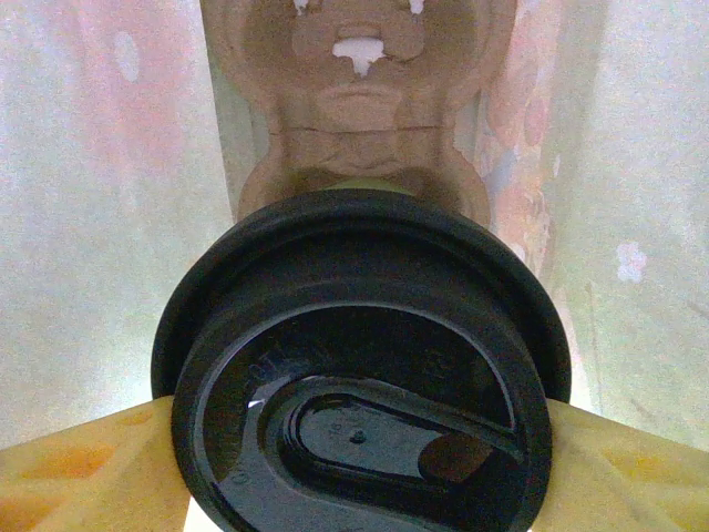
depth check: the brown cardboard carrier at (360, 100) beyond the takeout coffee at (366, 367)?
yep
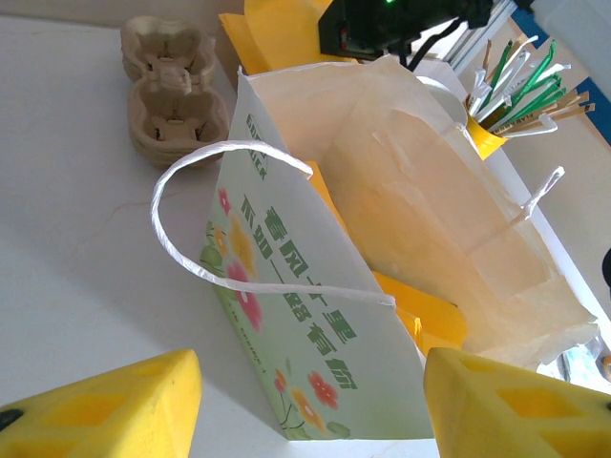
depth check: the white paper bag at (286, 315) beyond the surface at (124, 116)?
nope
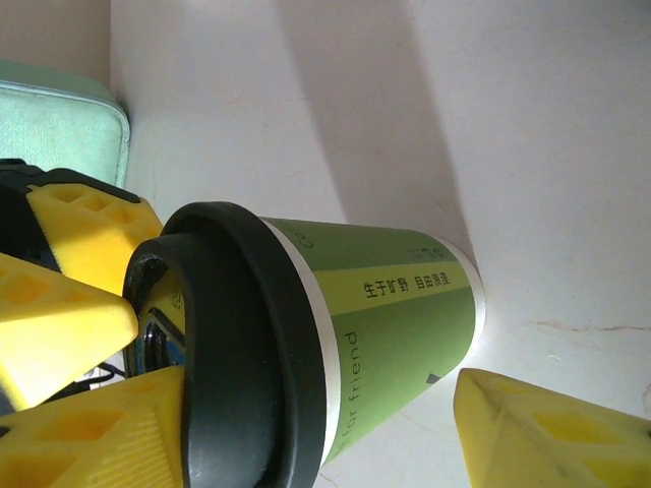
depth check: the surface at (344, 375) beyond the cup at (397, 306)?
nope
